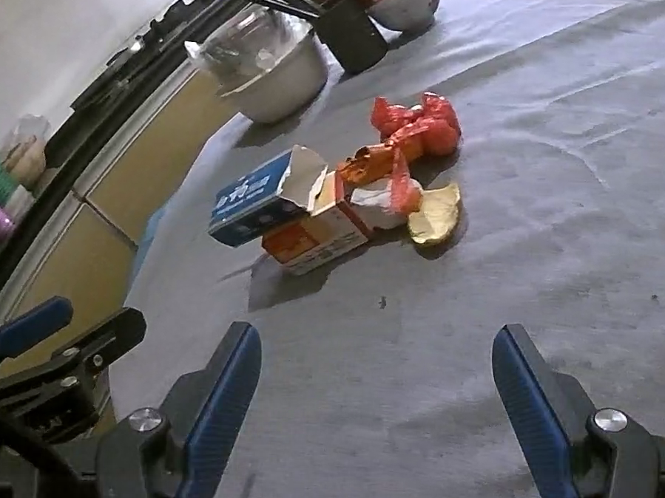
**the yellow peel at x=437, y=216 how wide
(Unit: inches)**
1.6 in

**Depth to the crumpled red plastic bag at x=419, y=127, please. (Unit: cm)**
36.7 cm

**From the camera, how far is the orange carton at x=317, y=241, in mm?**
358 mm

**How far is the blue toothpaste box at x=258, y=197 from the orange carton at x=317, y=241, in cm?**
6.1 cm

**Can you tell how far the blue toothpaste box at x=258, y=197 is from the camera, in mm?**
326 mm

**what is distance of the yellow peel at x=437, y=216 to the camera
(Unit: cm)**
31.3 cm

